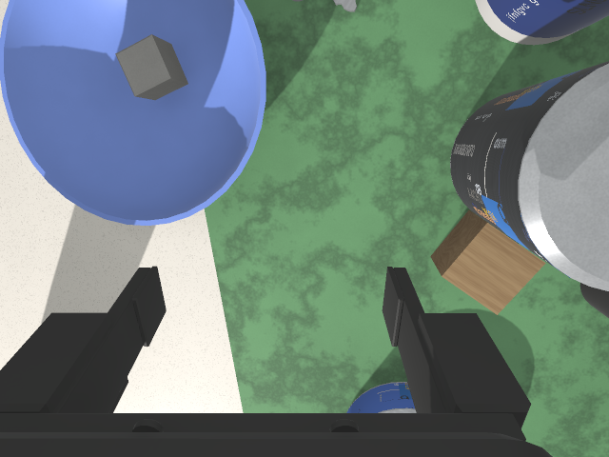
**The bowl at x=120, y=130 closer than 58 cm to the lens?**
Yes.

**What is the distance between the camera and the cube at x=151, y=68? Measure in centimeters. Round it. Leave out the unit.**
21

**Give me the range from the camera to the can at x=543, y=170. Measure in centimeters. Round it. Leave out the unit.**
12

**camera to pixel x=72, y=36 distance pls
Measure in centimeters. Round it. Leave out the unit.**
23

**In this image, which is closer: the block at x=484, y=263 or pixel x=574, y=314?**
block at x=484, y=263

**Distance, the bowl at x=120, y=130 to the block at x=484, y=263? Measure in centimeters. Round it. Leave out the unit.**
23

